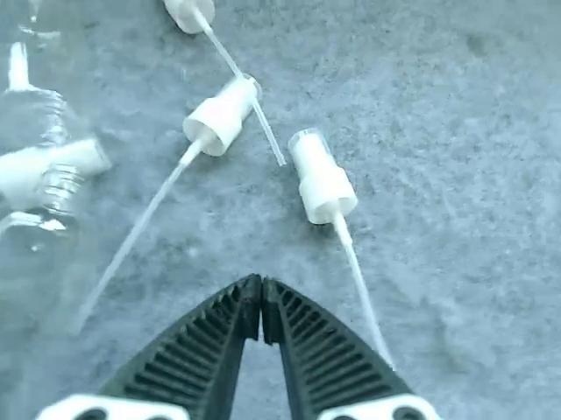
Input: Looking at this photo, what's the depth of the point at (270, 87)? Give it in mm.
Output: Approx. 210 mm
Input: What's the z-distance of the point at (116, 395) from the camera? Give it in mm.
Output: Approx. 76 mm
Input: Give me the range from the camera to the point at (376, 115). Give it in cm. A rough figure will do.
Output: Approx. 21 cm
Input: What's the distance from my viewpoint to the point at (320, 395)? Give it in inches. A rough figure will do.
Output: Approx. 3 in
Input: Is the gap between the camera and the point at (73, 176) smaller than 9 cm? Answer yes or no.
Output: No
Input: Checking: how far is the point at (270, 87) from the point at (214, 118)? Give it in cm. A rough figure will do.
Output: Approx. 5 cm
